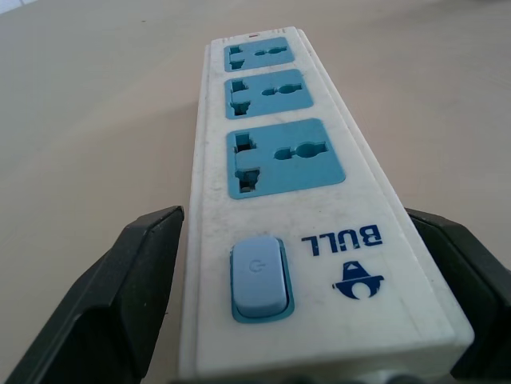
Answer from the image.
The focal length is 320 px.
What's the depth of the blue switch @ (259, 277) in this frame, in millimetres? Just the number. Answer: 68
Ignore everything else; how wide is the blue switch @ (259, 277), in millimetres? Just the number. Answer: 12
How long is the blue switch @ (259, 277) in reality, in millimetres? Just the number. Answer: 18
